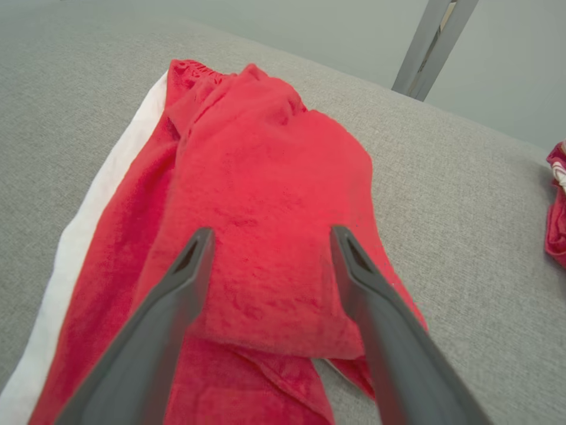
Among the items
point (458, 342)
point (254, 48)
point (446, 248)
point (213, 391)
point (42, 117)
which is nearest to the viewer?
point (213, 391)

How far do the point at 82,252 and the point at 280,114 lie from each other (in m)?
0.149

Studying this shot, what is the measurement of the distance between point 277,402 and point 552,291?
0.646 feet

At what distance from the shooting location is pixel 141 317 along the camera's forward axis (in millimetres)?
68

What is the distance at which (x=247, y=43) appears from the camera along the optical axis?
15.63 inches

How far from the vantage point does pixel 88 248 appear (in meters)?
0.167

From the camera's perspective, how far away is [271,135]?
169 mm

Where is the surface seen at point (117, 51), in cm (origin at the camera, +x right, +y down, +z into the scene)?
(-19.4, -18.9, 32.2)

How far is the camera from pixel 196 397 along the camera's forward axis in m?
0.135

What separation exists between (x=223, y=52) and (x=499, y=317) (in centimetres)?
37.9

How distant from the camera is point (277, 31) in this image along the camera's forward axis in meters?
0.688

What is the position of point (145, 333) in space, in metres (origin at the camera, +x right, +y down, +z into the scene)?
(-0.032, 0.028, 0.065)

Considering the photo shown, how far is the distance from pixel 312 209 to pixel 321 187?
18 mm

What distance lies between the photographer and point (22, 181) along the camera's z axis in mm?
194

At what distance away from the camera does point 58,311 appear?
0.149 meters

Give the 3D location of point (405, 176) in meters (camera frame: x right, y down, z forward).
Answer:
(0.102, -0.030, 0.250)

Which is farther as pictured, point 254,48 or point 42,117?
point 254,48

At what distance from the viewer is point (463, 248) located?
0.691 ft

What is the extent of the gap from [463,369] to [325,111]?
23.5 centimetres

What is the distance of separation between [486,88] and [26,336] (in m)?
0.752

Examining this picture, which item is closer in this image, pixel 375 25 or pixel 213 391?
pixel 213 391

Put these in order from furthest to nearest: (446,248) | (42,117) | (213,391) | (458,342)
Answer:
(42,117), (446,248), (458,342), (213,391)

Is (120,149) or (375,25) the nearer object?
(120,149)
